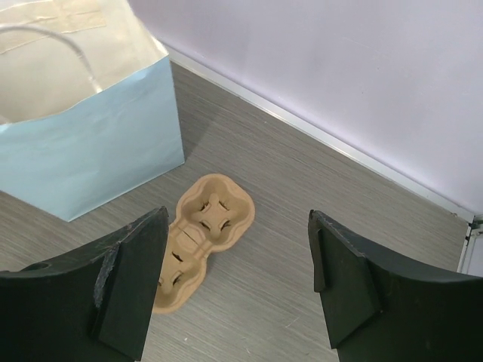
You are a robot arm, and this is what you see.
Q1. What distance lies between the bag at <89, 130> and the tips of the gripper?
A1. 220 mm

